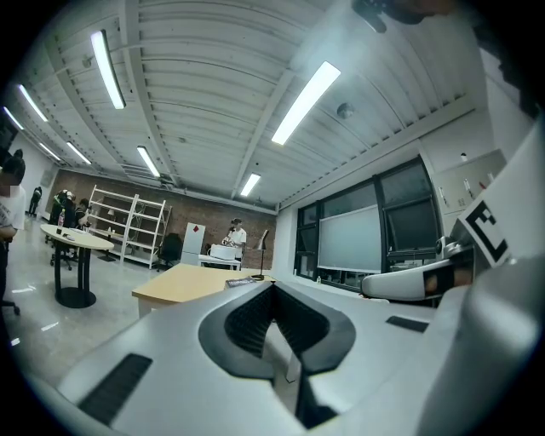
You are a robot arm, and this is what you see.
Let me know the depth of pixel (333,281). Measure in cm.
262 cm from the camera.
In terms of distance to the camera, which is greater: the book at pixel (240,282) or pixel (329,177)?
The farther one is pixel (329,177).
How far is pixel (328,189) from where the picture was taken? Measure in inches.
Approximately 116 in.
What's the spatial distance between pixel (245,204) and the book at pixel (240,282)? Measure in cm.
382 cm or so.
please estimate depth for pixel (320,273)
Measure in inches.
Looks like 118 in.
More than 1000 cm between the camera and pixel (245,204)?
No.
